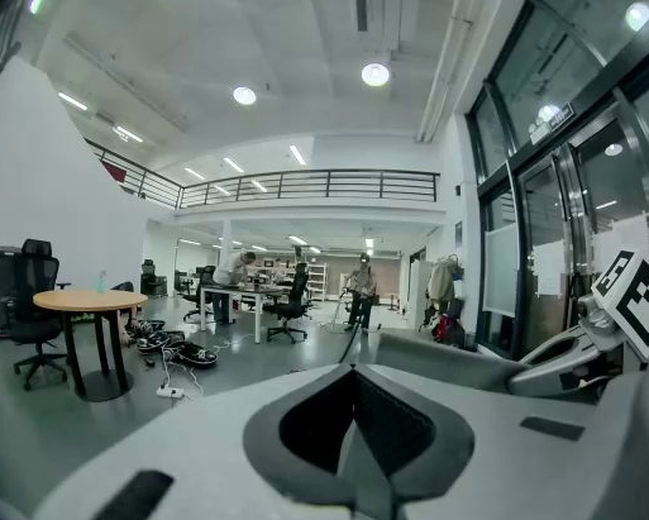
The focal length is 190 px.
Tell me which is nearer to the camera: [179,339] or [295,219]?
[179,339]

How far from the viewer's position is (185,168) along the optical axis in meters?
7.86

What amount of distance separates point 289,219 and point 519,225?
447.7 centimetres

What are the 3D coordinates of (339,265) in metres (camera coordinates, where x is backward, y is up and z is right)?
(-7.882, -0.207, 0.624)

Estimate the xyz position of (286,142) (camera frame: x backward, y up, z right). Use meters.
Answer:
(-6.185, 4.133, -1.406)

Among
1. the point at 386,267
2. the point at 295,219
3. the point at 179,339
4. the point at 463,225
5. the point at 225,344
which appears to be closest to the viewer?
the point at 179,339

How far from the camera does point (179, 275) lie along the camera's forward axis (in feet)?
21.96

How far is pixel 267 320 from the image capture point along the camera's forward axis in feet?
13.06

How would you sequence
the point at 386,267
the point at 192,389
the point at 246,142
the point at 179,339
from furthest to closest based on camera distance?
the point at 386,267, the point at 246,142, the point at 179,339, the point at 192,389

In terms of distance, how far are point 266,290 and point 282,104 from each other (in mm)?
5120

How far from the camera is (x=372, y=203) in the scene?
4056 mm

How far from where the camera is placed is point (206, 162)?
294.06 inches

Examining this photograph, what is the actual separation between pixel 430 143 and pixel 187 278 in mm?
9499

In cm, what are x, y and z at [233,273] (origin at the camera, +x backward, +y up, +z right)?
(-333.9, -23.8, -165.5)

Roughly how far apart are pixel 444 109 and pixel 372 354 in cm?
503.8

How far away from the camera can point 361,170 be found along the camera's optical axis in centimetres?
442.1

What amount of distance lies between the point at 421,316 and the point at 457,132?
4.12 m

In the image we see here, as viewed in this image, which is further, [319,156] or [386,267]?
[386,267]

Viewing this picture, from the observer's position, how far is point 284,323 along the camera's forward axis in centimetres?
297.6

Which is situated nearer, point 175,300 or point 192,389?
point 192,389

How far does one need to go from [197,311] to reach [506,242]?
5761mm

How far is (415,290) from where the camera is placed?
4254 millimetres

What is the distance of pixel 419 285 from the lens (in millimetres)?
4154
